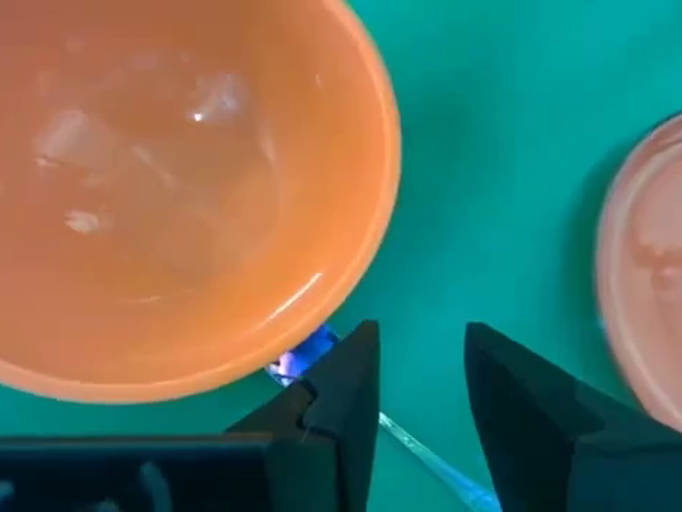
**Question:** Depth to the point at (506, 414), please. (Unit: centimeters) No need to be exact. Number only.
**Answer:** 8

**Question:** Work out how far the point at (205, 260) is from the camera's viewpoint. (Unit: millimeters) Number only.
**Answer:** 282

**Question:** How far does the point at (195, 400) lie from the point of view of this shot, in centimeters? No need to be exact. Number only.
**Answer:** 28

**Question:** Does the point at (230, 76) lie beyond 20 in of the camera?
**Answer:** No.

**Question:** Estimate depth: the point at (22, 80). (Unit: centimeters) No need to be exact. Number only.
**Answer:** 24

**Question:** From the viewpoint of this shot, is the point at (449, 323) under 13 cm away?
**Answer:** No.

